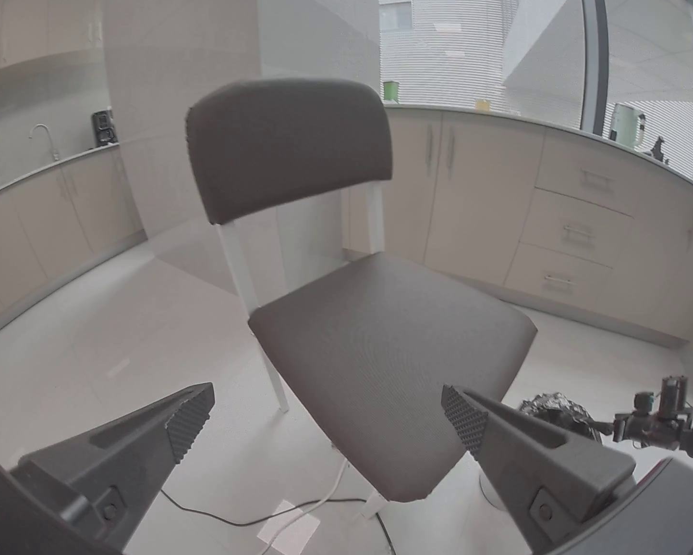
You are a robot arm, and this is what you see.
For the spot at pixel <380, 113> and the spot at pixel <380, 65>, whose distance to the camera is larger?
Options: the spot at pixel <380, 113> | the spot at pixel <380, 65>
the spot at pixel <380, 65>
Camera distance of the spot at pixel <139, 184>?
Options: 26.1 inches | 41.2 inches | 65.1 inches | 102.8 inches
41.2 inches
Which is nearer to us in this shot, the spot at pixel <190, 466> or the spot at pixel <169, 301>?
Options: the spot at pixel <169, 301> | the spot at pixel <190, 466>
the spot at pixel <190, 466>
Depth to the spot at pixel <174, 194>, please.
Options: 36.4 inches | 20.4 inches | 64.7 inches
36.4 inches
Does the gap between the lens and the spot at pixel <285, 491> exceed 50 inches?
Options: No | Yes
No
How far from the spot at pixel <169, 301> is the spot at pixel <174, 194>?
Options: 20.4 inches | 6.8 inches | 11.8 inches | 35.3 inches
20.4 inches
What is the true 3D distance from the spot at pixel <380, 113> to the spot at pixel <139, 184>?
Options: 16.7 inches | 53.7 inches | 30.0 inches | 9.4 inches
53.7 inches
